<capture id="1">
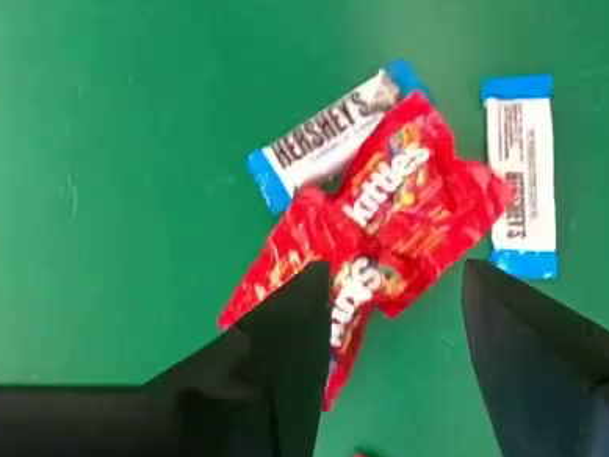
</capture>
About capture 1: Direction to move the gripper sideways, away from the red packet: left.
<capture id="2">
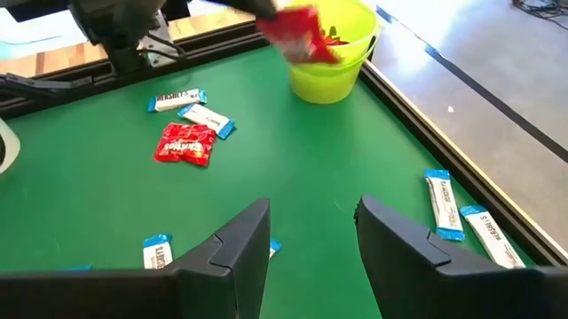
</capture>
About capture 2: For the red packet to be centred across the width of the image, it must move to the right.
